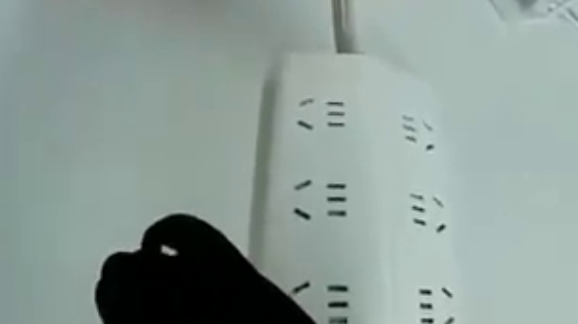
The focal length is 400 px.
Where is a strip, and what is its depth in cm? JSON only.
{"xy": [359, 216], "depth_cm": 17.0}
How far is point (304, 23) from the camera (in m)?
0.247
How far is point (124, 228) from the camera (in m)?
0.162
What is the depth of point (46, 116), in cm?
16.6
